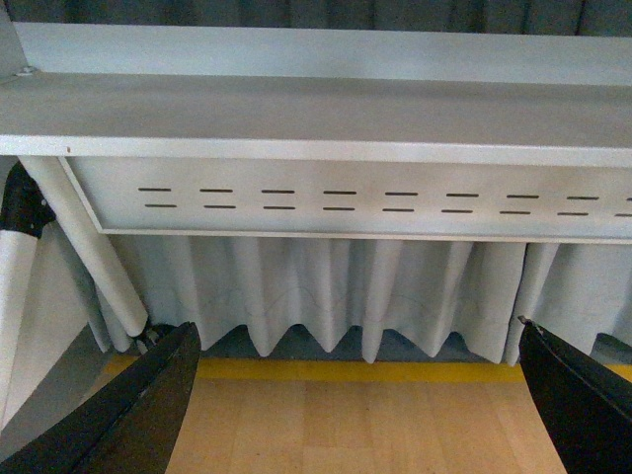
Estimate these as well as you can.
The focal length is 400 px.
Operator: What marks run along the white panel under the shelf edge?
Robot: pairs of short dark slots
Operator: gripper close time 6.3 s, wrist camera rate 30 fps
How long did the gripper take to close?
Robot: The gripper took 6.3 s to close.
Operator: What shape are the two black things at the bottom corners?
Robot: They're long and tapered, angling inward toward their tips.
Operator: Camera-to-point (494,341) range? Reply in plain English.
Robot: Along the camera's viewing axis, point (494,341) is 739 millimetres out.
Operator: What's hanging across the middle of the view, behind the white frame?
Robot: a pale grey curtain
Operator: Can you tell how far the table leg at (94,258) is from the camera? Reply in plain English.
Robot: By my estimate, the table leg at (94,258) is 570 millimetres from the camera.
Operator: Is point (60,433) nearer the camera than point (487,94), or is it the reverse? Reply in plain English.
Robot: Between point (60,433) and point (487,94), the one more in the foreground is point (60,433).
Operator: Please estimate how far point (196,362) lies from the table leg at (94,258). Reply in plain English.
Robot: As the crow flies, point (196,362) to the table leg at (94,258) is 555 millimetres.
